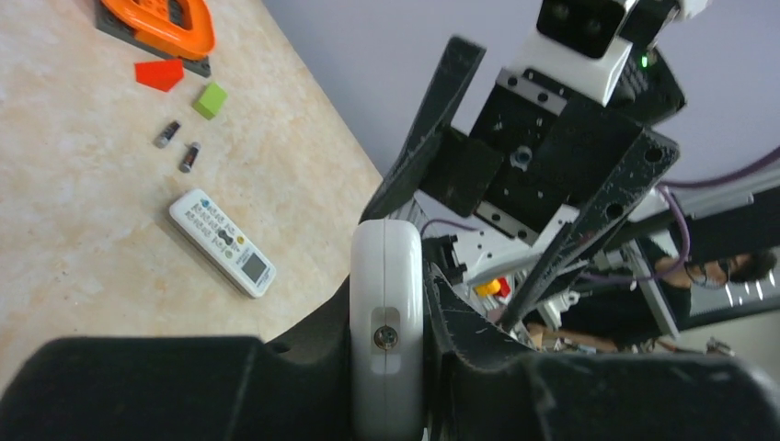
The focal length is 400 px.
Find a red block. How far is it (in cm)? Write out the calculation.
Location: (158, 73)
Edge pixels: (137, 78), (183, 73)
Apparent span = sqrt((183 - 137)^2 + (78 - 73)^2) = 46 px
Physical span: about 4.8 cm
Distance = focal length * physical span / apparent span = 400 * 4.8 / 46 = 41.7 cm
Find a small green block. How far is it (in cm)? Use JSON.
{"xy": [212, 98], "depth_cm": 49.7}
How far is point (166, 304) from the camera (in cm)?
36.5
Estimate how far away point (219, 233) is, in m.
0.415
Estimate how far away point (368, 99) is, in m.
0.829
